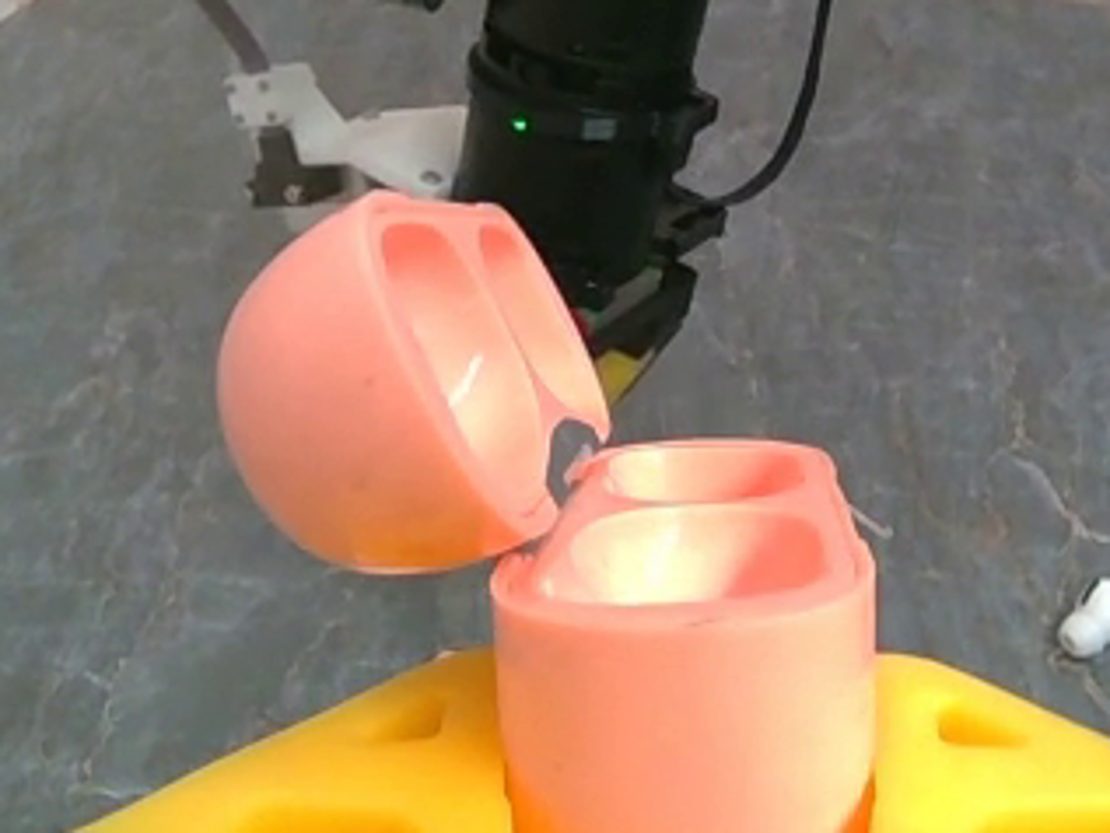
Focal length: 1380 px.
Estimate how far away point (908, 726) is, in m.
0.077
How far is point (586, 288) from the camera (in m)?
0.358
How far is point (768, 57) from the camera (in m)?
0.644
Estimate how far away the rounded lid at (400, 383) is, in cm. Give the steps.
Real size ≈ 1.9 cm
Edge pixels: (321, 225), (486, 554)
Size in the image = √((486 − 321)² + (554 − 225)²) = 368 px
Distance = focal length × real size ÷ size in the image = 1380 × 1.9 ÷ 368 = 7.1 cm
